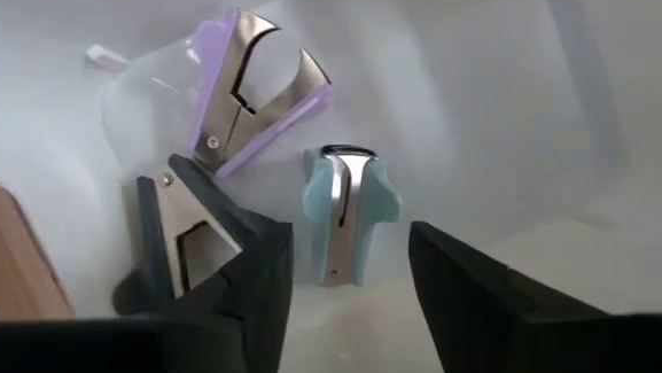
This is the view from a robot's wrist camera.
> Across the image, toward the light-blue staple remover near (347, 209), which way does the purple remover near (220, 107) need to go? Left or right?
right
> With the light-blue staple remover near (347, 209) as the fixed target, is the purple remover near (220, 107) moved down or up in the image?
down
> Would the fingertips stop short of the purple remover near (220, 107) with the gripper advancing 0.07 m?
no
